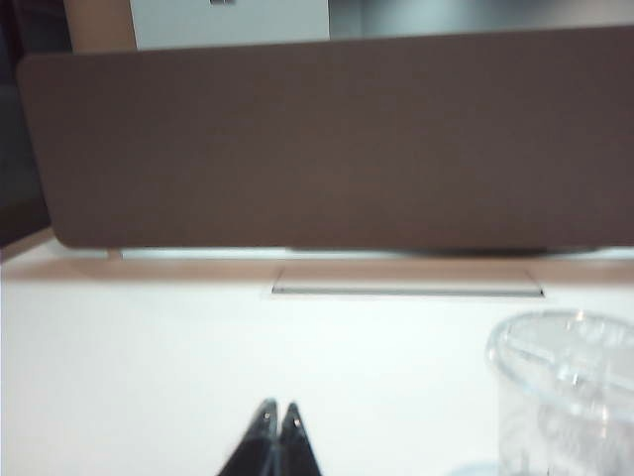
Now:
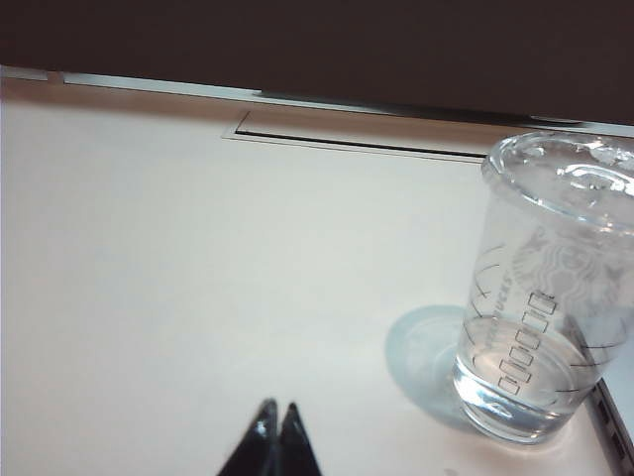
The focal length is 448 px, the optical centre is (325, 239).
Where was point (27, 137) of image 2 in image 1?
[89, 315]
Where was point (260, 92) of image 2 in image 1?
[291, 249]
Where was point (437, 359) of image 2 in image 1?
out of view
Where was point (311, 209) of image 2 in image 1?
[345, 367]
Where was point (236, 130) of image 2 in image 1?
[272, 289]
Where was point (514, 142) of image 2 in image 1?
[508, 325]
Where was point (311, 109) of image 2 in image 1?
[340, 260]
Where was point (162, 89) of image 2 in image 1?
[207, 256]
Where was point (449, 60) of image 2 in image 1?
[461, 209]
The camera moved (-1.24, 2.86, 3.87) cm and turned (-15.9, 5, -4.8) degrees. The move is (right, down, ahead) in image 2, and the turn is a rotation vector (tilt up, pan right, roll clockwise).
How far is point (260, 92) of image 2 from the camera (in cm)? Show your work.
Match in image 1: (291, 249)
Lens distortion: small
Corrected for the turn = (291, 249) rotated by (15.9, -5, 4.8) degrees = (254, 117)
Shift in y = 117 - 92 = 25 px
Pixels from centre = 117 - 239 = -122 px
Depth = (focal length · move down - pixels from centre · move ahead) / shift = (448 · 2.86 - (-122) · 3.87) / 25 = (1281.28 - (-472.14)) / 25 = 1753.42 / 25 = 70.1 cm
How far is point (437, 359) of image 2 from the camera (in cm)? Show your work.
Match in image 1: out of view, so can't triangulate
Depth ≈ 29.4 cm
